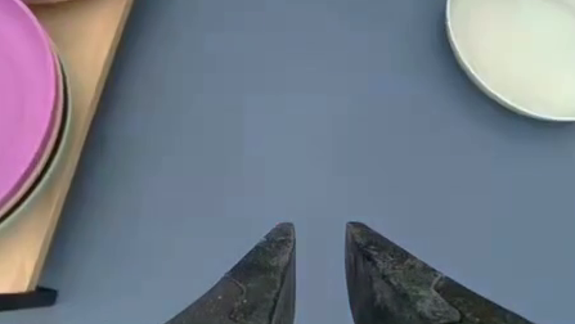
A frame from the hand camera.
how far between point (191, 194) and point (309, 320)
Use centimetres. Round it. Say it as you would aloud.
fourteen centimetres
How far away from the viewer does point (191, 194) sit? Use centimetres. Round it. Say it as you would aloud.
thirty-four centimetres
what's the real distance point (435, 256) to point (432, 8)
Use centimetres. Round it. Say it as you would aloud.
twenty-five centimetres
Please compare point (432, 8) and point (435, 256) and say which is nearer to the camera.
point (435, 256)
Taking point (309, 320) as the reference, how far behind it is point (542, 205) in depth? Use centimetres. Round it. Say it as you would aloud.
five centimetres
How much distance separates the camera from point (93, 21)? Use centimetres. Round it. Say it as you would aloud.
thirty-three centimetres
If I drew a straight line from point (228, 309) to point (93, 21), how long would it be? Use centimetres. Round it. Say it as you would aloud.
thirty-three centimetres
